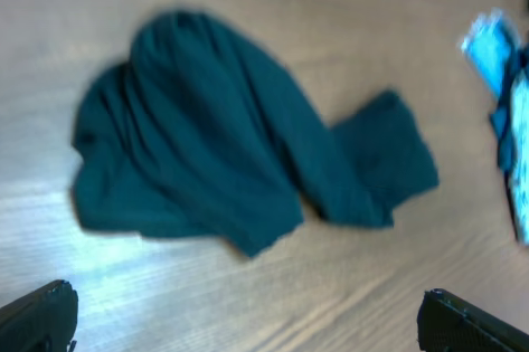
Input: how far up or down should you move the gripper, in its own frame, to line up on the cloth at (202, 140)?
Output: Down by 3.9 cm.
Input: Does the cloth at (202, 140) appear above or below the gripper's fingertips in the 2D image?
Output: Above.
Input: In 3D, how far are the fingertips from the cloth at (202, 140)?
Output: 22.7 cm.
